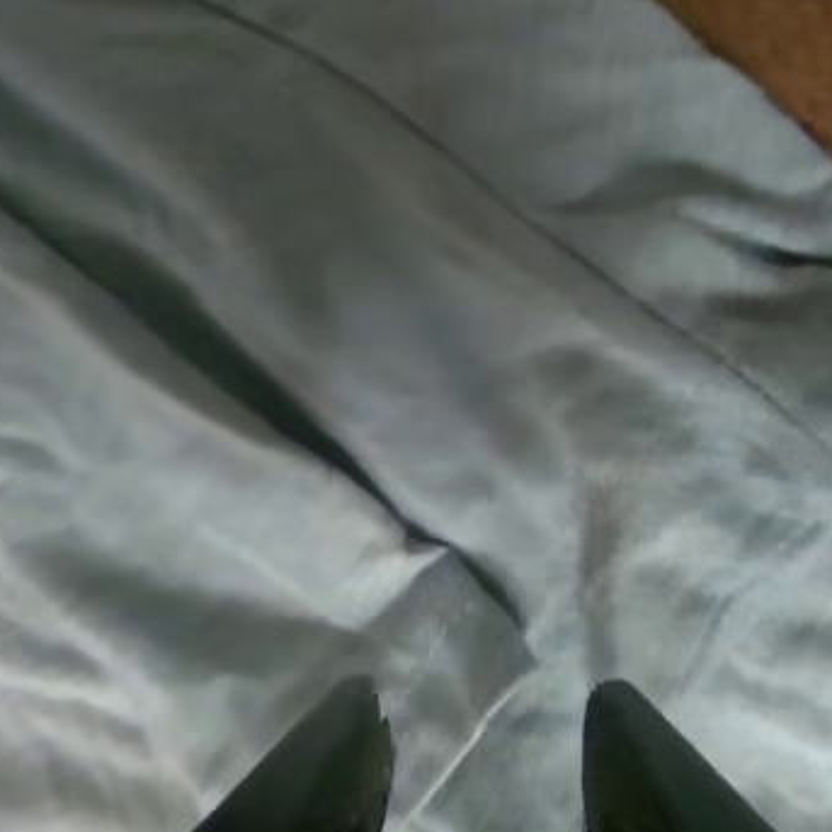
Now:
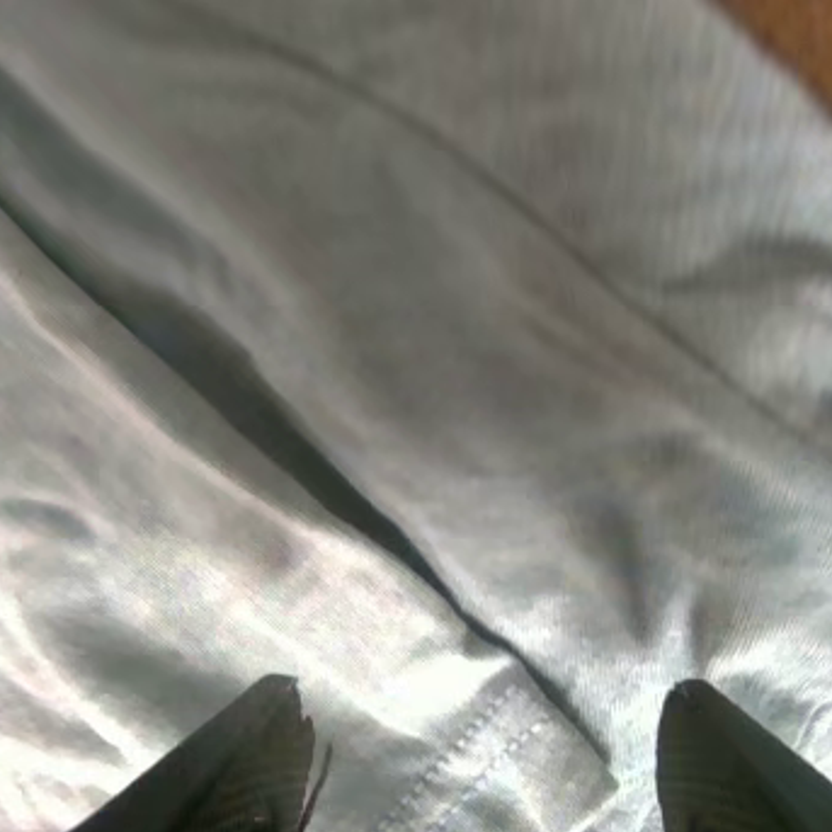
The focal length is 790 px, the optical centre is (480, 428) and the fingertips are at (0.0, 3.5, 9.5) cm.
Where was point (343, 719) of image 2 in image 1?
[301, 623]
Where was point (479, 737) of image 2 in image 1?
[417, 628]
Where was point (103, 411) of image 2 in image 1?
[64, 350]
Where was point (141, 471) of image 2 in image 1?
[103, 404]
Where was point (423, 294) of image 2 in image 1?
[348, 227]
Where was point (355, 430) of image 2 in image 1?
[295, 356]
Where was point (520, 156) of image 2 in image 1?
[428, 96]
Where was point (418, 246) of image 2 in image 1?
[339, 181]
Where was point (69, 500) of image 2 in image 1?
[38, 435]
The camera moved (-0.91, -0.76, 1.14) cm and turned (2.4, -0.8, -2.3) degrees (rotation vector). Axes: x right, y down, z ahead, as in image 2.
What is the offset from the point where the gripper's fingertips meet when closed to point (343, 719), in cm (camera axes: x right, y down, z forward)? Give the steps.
Match in image 1: (301, 623)
Lens distortion: small
Without the rotation = (301, 623) rotated by (-2.4, 0.8, 2.3) degrees = (302, 651)
Disparity in y = 651 - 719 = -68 px
Pixels from centre = 651 - 428 = 223 px
Depth = (focal length * move down - pixels from centre * move ahead) / disparity = (790 * (-0.76) - 223 * 1.14) / (-68) = (-600.4 - 254.22) / (-68) = -854.62 / (-68) = 12.6 cm
Right of the camera = (x - centre x) * depth / focal length = (343 - 480) * 12.6 / 790 = -2.2 cm
Down from the camera = (y - centre y) * depth / focal length = (719 - 428) * 12.6 / 790 = 4.6 cm
Offset = (right, down, depth) - fingertips = (-2.2, 4.6, 12.6) - (0.0, 3.5, 9.5) = (-2.2, 1.1, 3.1) cm
Between the fingers? no
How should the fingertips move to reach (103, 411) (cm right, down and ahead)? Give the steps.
Match in image 1: (64, 350)
Lens distortion: small
Without the rotation = (64, 350) rotated by (-2.4, 0.8, 2.3) degrees = (82, 368)
Disparity in y = 368 - 411 = -43 px
Pixels from centre = 368 - 428 = -60 px
Depth = (focal length * move down - pixels from centre * move ahead) / disparity = (790 * (-0.76) - (-60) * 1.14) / (-43) = (-600.4 - (-68.4)) / (-43) = -532 / (-43) = 12.4 cm
Right of the camera = (x - centre x) * depth / focal length = (103 - 480) * 12.4 / 790 = -5.9 cm
Down from the camera = (y - centre y) * depth / focal length = (411 - 428) * 12.4 / 790 = -0.3 cm
Offset = (right, down, depth) - fingertips = (-5.9, -0.3, 12.4) - (0.0, 3.5, 9.5) = (-5.9, -3.8, 2.9) cm
Between the fingers? no
